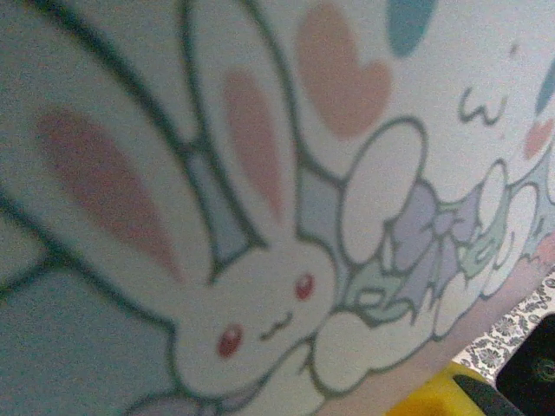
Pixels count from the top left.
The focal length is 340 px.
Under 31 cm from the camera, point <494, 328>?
no
